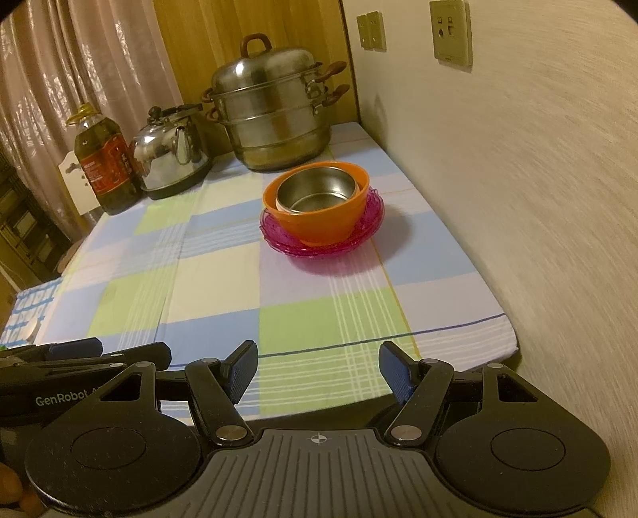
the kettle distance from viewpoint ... 66.4 centimeters
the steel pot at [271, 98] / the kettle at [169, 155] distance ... 31.7 centimeters
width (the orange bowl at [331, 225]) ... 13.6 centimeters
